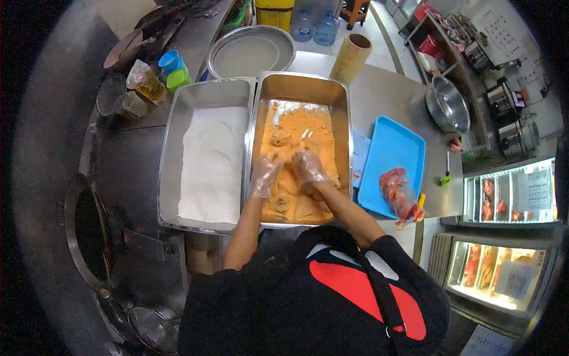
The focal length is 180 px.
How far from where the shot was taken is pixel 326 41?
1.526m

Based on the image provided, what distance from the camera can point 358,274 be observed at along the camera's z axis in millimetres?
233

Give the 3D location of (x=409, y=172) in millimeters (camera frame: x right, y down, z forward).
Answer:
(525, -20, 674)

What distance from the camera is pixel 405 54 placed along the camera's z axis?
1577 mm

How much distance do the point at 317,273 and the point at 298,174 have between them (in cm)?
32.6

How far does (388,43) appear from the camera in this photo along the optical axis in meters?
1.591

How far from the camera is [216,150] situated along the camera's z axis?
627 millimetres

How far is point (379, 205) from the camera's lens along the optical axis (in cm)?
64.6

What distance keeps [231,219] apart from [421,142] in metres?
0.856

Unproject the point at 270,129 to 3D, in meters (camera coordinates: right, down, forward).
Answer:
(-0.072, -0.182, 0.674)

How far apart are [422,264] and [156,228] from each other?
212.6 centimetres

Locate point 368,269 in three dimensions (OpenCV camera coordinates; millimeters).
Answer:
(122, 144, 240)

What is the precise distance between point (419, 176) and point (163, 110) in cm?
117.1

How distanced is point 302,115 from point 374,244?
21.48 inches

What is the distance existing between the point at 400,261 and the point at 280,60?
758 millimetres

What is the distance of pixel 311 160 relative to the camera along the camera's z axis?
51.0 cm

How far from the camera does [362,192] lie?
64.4cm

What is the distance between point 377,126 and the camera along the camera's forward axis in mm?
669
